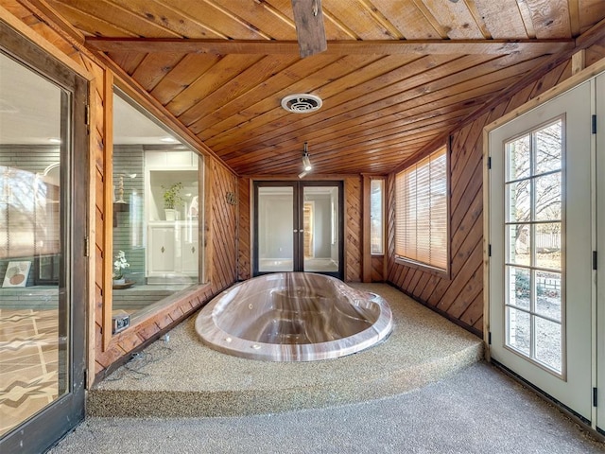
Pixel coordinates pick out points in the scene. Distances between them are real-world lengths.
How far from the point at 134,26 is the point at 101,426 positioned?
213 cm

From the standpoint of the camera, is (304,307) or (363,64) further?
(304,307)

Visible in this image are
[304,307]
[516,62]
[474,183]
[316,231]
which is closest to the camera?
[516,62]

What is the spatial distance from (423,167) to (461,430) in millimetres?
2845

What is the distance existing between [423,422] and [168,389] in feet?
4.85

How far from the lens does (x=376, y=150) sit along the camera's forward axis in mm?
3344

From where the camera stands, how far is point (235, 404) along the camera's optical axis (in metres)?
1.54

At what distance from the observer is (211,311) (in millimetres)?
2584

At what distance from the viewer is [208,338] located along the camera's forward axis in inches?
82.7

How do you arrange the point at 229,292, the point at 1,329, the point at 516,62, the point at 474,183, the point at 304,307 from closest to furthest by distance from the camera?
the point at 1,329, the point at 516,62, the point at 474,183, the point at 229,292, the point at 304,307

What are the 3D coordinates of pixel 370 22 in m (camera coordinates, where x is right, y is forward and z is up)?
(0.33, 1.28, 0.99)

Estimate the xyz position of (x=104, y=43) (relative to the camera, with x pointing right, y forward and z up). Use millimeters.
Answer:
(-1067, 1415, 986)

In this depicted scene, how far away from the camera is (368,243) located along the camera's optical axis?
457cm

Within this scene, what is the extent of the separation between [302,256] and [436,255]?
232 cm

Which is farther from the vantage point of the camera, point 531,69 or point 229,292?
point 229,292

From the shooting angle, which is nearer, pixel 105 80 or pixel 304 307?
pixel 105 80

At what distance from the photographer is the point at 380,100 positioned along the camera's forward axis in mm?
2039

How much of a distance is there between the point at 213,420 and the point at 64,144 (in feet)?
5.76

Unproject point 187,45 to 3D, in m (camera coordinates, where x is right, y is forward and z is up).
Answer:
(-0.61, 1.40, 0.97)

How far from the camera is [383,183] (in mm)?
4664

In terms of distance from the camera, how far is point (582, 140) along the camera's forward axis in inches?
56.9

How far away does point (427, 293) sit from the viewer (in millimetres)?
3152

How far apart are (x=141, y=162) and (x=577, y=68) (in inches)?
180
